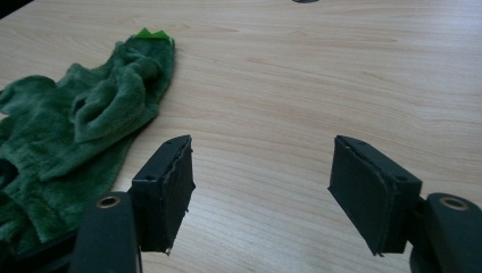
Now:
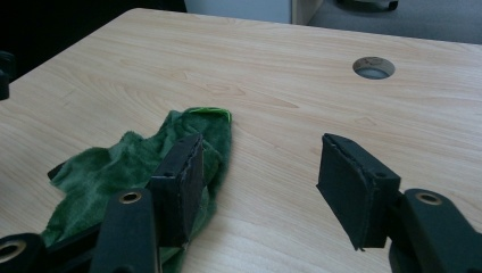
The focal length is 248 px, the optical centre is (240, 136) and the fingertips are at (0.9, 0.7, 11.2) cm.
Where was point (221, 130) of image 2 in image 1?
[163, 50]
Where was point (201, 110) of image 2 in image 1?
[144, 35]
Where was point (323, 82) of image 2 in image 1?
[262, 10]
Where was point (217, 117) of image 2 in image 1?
[159, 40]
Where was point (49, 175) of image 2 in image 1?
out of view
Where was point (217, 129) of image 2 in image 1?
[159, 49]
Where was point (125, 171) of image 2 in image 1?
[71, 92]
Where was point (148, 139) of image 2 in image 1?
[94, 68]
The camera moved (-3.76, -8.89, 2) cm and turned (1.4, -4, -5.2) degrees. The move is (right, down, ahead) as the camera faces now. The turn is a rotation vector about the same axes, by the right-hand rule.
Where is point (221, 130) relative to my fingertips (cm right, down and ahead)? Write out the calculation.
In image 1: (163, 50)
Lens distortion: small
Corrected for the turn = (163, 50) rotated by (-1.4, 4, 5.2) degrees = (190, 53)
Disparity in y = 53 − 130 = -77 px
Pixels from centre = 53 − 136 = -83 px
Depth = (focal length × move down − pixels from centre × move ahead) / disparity = (248 × (-8.89) − (-83) × 2) / (-77) = (-2204.72 − (-166)) / (-77) = -2038.72 / (-77) = 26.5 cm
Right of the camera = (x − centre x) × depth / focal length = (221 − 240) × 26.5 / 248 = -2.0 cm
Down from the camera = (y − centre y) × depth / focal length = (130 − 136) × 26.5 / 248 = -0.6 cm
From the fingertips = (right, down, depth) − fingertips = (-2.0, -0.6, 26.5) − (0.9, 0.7, 11.2) = (-2.9, -1.3, 15.3) cm
Would closing now pinch that exact spot? no
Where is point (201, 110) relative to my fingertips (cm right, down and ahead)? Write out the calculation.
In image 1: (144, 35)
Lens distortion: small
Corrected for the turn = (144, 35) rotated by (-1.4, 4, 5.2) degrees = (173, 37)
Disparity in y = 37 − 110 = -73 px
Pixels from centre = 37 − 136 = -99 px
Depth = (focal length × move down − pixels from centre × move ahead) / disparity = (248 × (-8.89) − (-99) × 2) / (-73) = (-2204.72 − (-198)) / (-73) = -2006.72 / (-73) = 27.5 cm
Right of the camera = (x − centre x) × depth / focal length = (201 − 240) × 27.5 / 248 = -4.3 cm
Down from the camera = (y − centre y) × depth / focal length = (110 − 136) × 27.5 / 248 = -2.9 cm
From the fingertips = (right, down, depth) − fingertips = (-4.3, -2.9, 27.5) − (0.9, 0.7, 11.2) = (-5.2, -3.6, 16.3) cm
Would closing now pinch that exact spot? no
